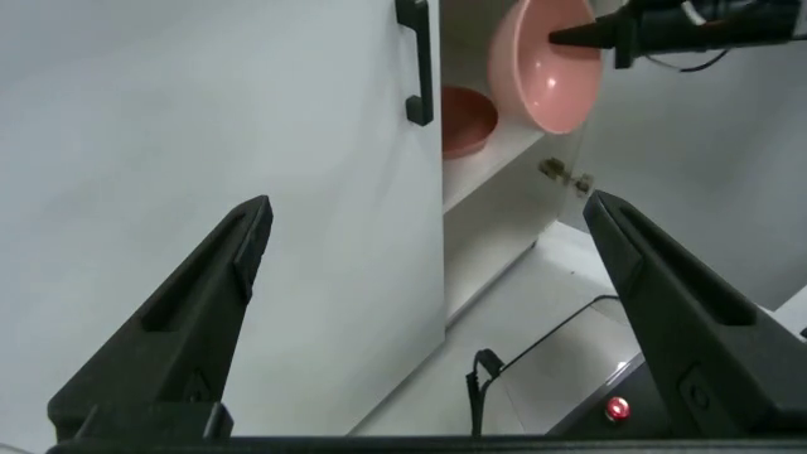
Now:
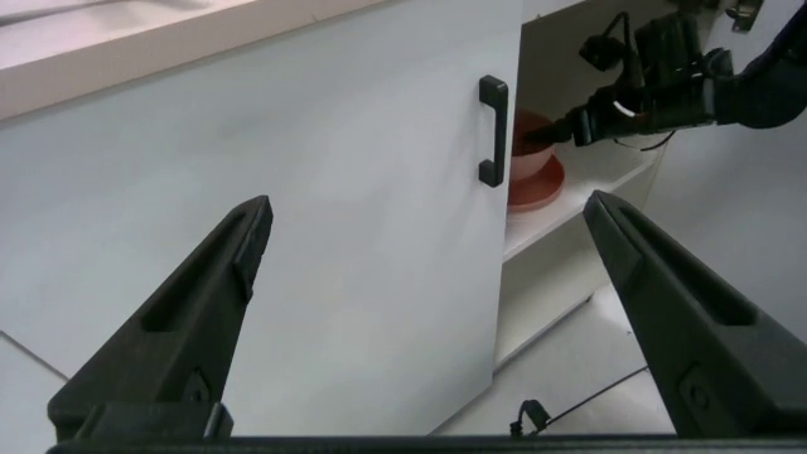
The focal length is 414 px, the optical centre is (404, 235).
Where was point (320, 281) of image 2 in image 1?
hidden
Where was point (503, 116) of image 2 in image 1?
[426, 41]
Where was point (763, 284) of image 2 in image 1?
[690, 211]
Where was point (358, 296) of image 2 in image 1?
[283, 263]
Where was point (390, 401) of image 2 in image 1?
[338, 372]
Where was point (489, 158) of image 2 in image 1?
[416, 93]
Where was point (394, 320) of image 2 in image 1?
[329, 286]
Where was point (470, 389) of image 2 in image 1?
[423, 347]
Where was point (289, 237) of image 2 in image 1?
[179, 198]
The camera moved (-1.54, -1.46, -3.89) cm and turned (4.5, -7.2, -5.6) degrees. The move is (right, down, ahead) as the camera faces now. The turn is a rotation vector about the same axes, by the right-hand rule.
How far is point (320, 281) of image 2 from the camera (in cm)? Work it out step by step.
Same point in image 1: hidden, so can't triangulate
Depth ~ 32.9 cm
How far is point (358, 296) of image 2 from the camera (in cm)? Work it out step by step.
Same point in image 1: (283, 263)
Lens distortion: small
Without the rotation = (283, 263) rotated by (-4.5, 7.2, 5.6) degrees = (333, 285)
Disparity in x = 333 - 358 = -25 px
Pixels from centre = 333 - 404 = -71 px
Depth = (focal length * move right - pixels from centre * move ahead) / disparity = (414 * (-1.54) - (-71) * (-3.89)) / (-25) = (-637.56 - 276.19) / (-25) = -913.75 / (-25) = 36.5 cm
